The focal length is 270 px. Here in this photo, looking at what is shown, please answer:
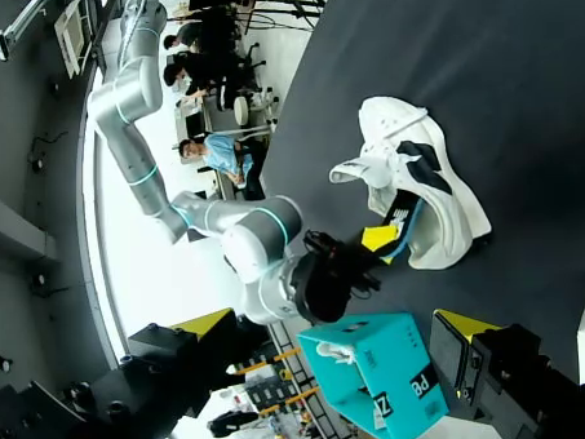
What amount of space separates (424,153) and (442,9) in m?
0.220

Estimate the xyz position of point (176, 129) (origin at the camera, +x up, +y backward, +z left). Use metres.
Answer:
(1.303, -3.673, 1.777)

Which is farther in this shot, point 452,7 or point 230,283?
point 230,283

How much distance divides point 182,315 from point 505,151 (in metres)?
3.445

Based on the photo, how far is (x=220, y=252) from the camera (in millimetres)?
3381

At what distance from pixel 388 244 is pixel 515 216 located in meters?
0.174

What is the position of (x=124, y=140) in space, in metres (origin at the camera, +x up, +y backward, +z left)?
(0.180, -0.541, 0.407)

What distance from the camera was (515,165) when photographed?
24.1 cm

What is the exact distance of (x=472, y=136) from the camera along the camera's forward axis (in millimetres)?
290

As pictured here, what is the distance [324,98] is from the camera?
0.592m

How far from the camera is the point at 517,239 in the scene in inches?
10.24

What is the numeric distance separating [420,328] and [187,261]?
3.184 meters

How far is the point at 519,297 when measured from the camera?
266 mm

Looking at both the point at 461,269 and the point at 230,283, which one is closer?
the point at 461,269

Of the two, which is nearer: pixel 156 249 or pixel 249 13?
pixel 249 13

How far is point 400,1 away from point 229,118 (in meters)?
3.564

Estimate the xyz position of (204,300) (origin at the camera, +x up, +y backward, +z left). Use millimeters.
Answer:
(-983, -3148, 1102)

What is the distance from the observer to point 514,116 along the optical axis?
0.732ft

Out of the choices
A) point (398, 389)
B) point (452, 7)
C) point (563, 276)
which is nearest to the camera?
point (563, 276)

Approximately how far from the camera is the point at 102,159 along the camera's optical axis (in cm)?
330.4

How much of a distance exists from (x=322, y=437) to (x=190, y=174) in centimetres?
373.7

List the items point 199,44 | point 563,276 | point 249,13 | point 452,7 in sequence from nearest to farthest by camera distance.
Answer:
point 563,276 < point 452,7 < point 249,13 < point 199,44

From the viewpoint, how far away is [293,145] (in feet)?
2.701
